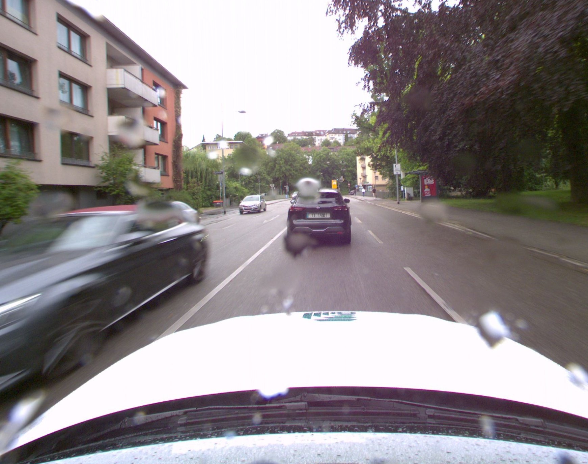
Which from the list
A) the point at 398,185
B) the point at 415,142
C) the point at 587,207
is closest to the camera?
the point at 587,207

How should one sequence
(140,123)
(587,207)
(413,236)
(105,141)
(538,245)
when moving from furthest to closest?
(140,123) > (105,141) > (587,207) > (413,236) > (538,245)

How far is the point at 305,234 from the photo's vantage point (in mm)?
8652

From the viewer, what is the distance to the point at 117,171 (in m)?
18.3

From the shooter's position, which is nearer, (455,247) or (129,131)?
(455,247)

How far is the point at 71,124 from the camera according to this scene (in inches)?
662

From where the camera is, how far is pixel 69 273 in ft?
11.5

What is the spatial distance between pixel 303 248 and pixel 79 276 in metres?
5.76

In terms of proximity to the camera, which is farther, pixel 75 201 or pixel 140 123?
pixel 140 123

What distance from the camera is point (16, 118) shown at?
45.5 ft

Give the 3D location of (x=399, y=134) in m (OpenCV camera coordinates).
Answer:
(5.82, -5.27, 16.96)

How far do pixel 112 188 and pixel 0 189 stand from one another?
6260 millimetres

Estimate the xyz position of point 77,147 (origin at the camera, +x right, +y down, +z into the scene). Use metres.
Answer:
(-12.24, -4.85, 19.55)

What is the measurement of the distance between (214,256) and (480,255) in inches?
224

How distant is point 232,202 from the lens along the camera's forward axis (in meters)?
42.2

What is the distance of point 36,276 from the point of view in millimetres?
3516

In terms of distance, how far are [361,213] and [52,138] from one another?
1631cm

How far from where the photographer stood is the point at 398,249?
26.3 feet

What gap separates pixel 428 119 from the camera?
14546 mm

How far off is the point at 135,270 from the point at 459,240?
26.6ft

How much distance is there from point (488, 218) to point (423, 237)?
440cm

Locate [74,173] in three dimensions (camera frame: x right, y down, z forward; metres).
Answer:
(-10.83, -2.98, 17.22)

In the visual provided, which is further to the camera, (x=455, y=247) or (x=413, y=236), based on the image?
(x=413, y=236)
